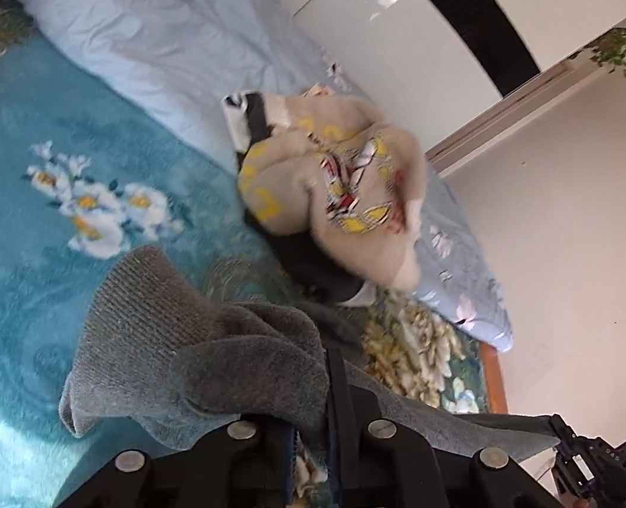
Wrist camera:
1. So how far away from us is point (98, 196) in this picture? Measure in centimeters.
39.8
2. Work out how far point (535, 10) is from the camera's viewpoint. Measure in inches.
48.9
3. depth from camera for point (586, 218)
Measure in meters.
2.012
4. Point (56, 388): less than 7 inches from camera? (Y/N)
N
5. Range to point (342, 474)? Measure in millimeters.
68
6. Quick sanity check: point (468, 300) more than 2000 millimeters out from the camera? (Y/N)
N
